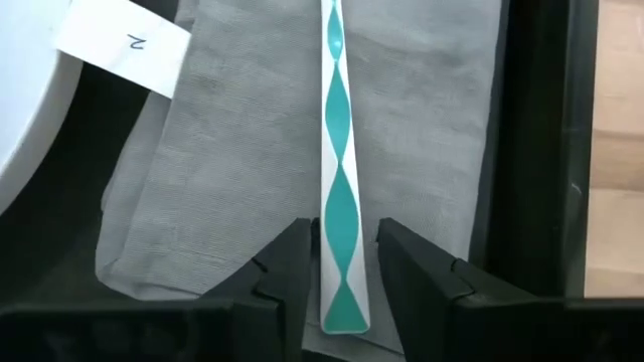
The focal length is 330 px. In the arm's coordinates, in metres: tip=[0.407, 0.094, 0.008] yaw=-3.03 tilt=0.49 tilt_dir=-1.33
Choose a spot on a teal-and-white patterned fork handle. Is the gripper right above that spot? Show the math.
Teal-and-white patterned fork handle: at (340, 191)
Going straight down, the gripper lands at: (351, 235)
Offset right in the picture ~ -0.004 m
Offset up in the picture ~ 0.013 m
Picture right, in the arm's axes = (cos(yaw), sin(yaw)) = (cos(-3.03), sin(-3.03)) = (-0.994, -0.111)
Picture up, in the arm's axes = (-sin(yaw), cos(yaw)) = (0.111, -0.994)
Move = offset right * picture right + offset up * picture up = -0.004 * (-0.994, -0.111) + 0.013 * (0.111, -0.994) = (0.005, -0.012) m
New position = tip + move = (0.407, 0.094) + (0.005, -0.012) = (0.412, 0.082) m
Distance to move = sqrt(0.005**2 + (-0.012)**2) = 0.013 m
Lined up (within 0.02 m)? 0.013 < 0.02, so yes
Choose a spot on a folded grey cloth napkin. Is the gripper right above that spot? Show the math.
Folded grey cloth napkin: at (231, 150)
Going straight down, the gripper lands at: (351, 235)
Offset right in the picture ~ -0.041 m
Offset up in the picture ~ 0.029 m
Picture right, in the arm's axes = (cos(yaw), sin(yaw)) = (cos(-3.03), sin(-3.03)) = (-0.994, -0.111)
Picture up, in the arm's axes = (-sin(yaw), cos(yaw)) = (0.111, -0.994)
Move = offset right * picture right + offset up * picture up = -0.041 * (-0.994, -0.111) + 0.029 * (0.111, -0.994) = (0.044, -0.024) m
New position = tip + move = (0.407, 0.094) + (0.044, -0.024) = (0.451, 0.070) m
Distance to move = sqrt(0.044**2 + (-0.024)**2) = 0.050 m
Lined up (within 0.02 m)? 0.050 >= 0.02, so no
